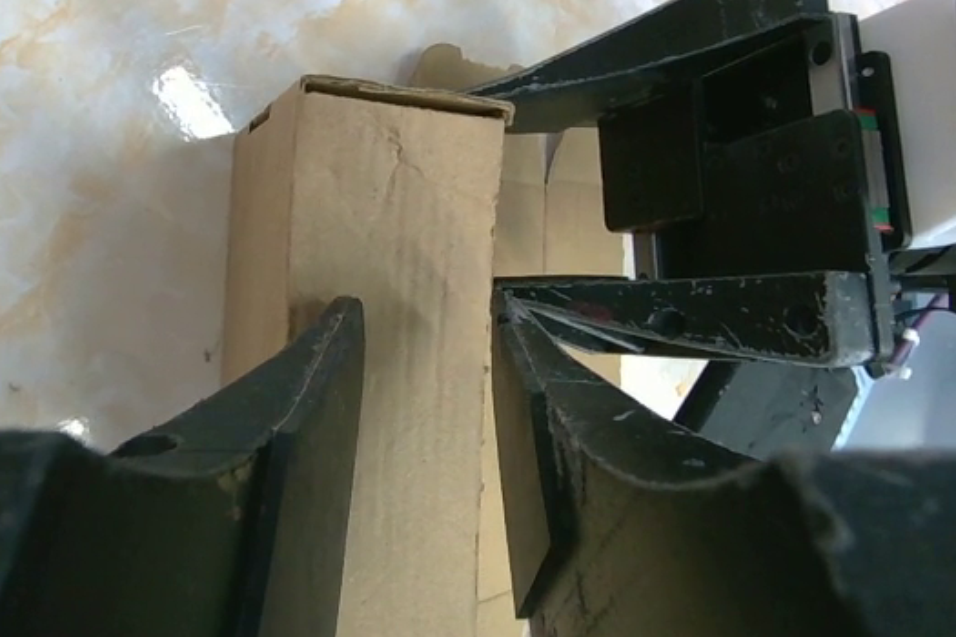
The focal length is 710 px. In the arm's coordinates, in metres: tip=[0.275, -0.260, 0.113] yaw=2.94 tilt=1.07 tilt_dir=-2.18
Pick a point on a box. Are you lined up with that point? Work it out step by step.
Box: at (363, 181)
Where the gripper would land if it went straight down: (399, 312)
Gap right in the picture ≈ -0.010 m
Gap up in the picture ≈ 0.029 m
Picture right, in the arm's axes = (cos(yaw), sin(yaw)) = (cos(2.94), sin(2.94)) = (-0.980, 0.200)
Picture up, in the arm's axes = (-sin(yaw), cos(yaw)) = (-0.200, -0.980)
Move = gap right × picture right + gap up × picture up = -0.010 × (-0.980, 0.200) + 0.029 × (-0.200, -0.980) = (0.004, -0.030) m
Goal = tip + move = (0.275, -0.260) + (0.004, -0.030) = (0.279, -0.290) m
Distance to move = √(0.004² + (-0.030)²) = 0.030 m
Lined up (within 0.02 m)? 0.030 ≥ 0.02, so no
